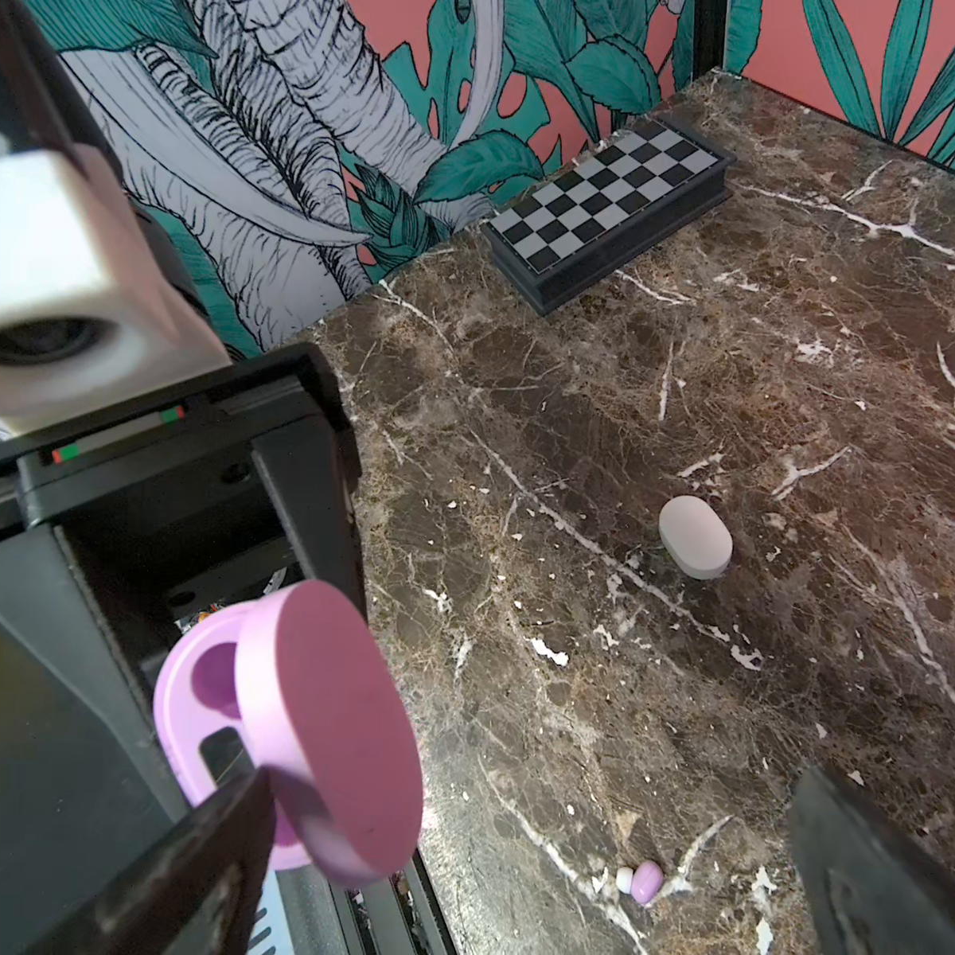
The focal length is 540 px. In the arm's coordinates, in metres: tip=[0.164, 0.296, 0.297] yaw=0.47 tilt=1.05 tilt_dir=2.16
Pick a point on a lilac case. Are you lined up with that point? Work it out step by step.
Lilac case: at (278, 668)
Spot straight below the gripper: (620, 842)
Offset right in the image: about -0.045 m
Offset up in the image: about 0.020 m
Image right, in the arm's axes = (cos(yaw), sin(yaw)) = (cos(0.47), sin(0.47)) = (0.892, 0.453)
Image up, in the arm's axes = (-sin(yaw), cos(yaw)) = (-0.453, 0.892)
Move = offset right * image right + offset up * image up = -0.045 * (0.892, 0.453) + 0.020 * (-0.453, 0.892) = (-0.049, -0.003) m
Goal = tip + move = (0.164, 0.296) + (-0.049, -0.003) = (0.115, 0.293) m
Distance to move = sqrt((-0.049)^2 + (-0.003)^2) = 0.049 m
Lined up (within 0.02 m)? 0.049 >= 0.02, so no
